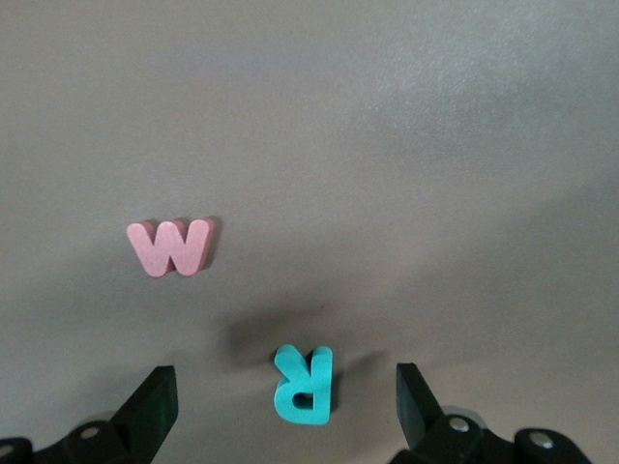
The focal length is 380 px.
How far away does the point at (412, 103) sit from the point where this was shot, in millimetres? About 153 millimetres.
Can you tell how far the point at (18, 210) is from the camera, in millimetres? About 168 millimetres.
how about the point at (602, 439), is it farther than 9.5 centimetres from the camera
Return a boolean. True
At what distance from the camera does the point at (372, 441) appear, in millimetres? About 175 millimetres.
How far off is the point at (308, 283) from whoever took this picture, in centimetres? About 16.6 centimetres.
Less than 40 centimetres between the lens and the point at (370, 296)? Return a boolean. True
